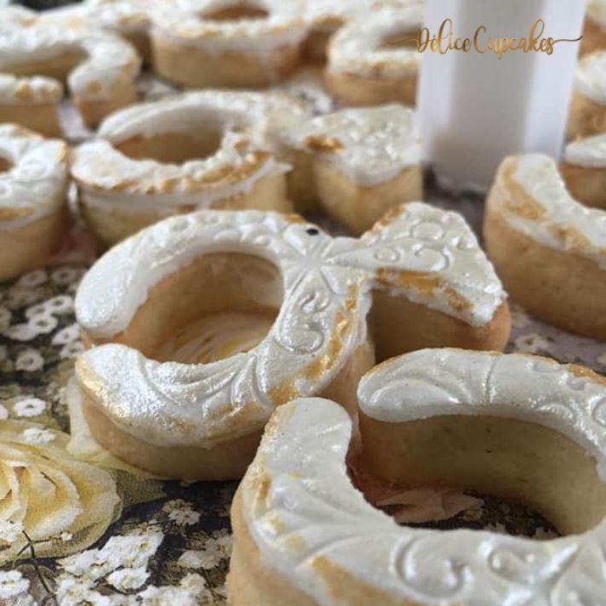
If you measured the cream-colored pastry at (263,326) with a tape, what would you get along its longest side, in cm?
7.8 centimeters
distance from camera to the cream-colored pastry at (263,326), in cm?
27.0 centimeters
